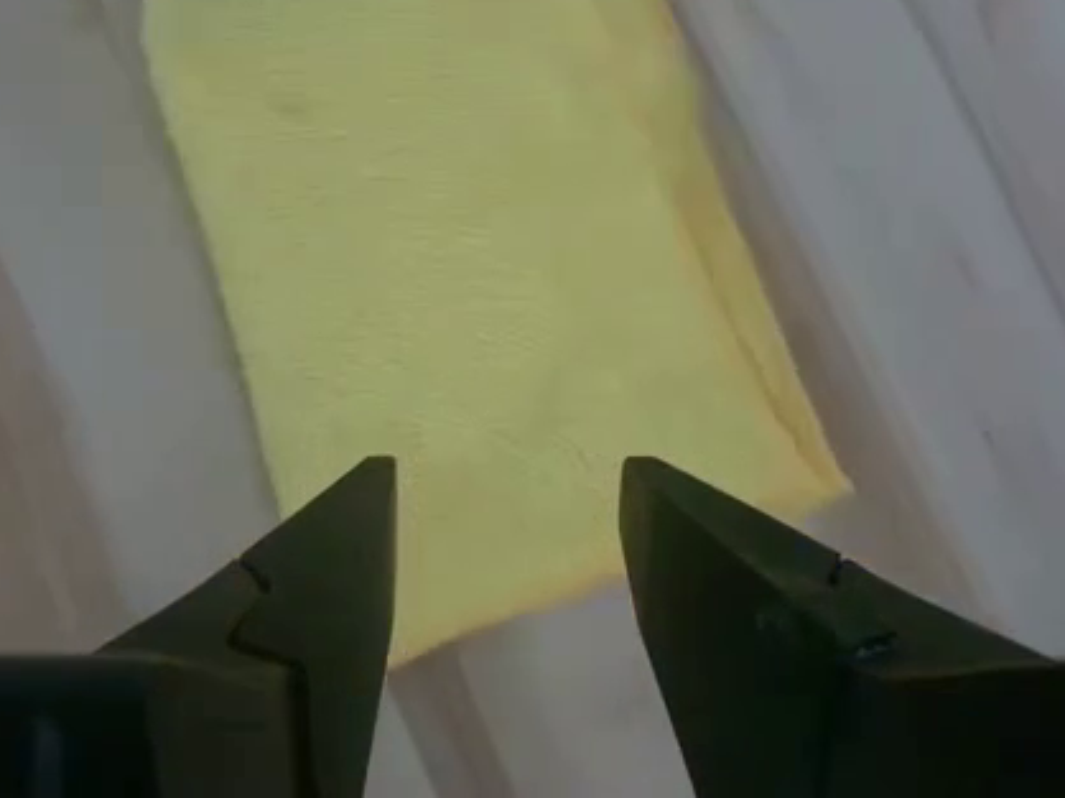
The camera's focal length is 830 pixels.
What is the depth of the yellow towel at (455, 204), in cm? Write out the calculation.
Physical size: about 14.7 cm
Edges: (224, 290), (693, 117)
Size in pixels = sqrt((693 - 224)^2 + (290 - 117)^2) = 500 px
Depth = focal length * physical size / size in pixels = 830 * 14.7 / 500 = 24.4 cm
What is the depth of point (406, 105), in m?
0.238
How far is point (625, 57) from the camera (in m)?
0.249
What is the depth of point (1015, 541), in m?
0.240
